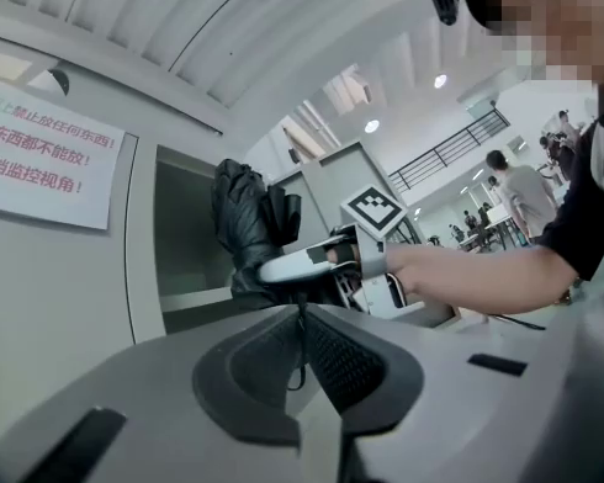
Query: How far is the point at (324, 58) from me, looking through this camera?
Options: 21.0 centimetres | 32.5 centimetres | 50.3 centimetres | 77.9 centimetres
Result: 77.9 centimetres
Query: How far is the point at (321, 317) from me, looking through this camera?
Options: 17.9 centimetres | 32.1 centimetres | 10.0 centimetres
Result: 10.0 centimetres
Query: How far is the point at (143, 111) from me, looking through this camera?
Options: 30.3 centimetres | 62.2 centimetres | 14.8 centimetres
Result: 62.2 centimetres
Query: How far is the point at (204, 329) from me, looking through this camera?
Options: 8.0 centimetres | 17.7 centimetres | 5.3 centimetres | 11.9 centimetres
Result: 8.0 centimetres
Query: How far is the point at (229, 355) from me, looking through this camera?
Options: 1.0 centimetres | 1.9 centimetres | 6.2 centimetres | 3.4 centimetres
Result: 6.2 centimetres
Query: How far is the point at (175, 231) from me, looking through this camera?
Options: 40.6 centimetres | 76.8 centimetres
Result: 40.6 centimetres
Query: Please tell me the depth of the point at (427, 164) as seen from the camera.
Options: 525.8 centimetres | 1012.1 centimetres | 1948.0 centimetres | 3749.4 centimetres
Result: 525.8 centimetres
